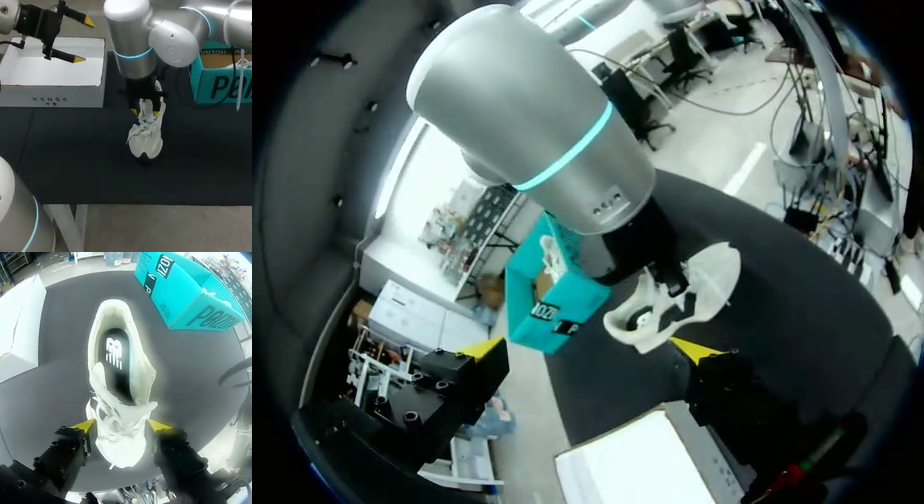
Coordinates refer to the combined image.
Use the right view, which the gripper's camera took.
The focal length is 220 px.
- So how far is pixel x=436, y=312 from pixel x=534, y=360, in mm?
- That's roughly 1837 millimetres.
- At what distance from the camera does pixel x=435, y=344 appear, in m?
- 2.229 metres or so.
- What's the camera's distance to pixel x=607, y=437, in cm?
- Close to 28.6 centimetres.
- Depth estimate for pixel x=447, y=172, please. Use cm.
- Its depth is about 255.0 centimetres.
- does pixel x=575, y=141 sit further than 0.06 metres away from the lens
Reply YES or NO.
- YES
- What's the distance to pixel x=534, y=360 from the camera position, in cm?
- 200.2 centimetres or so.
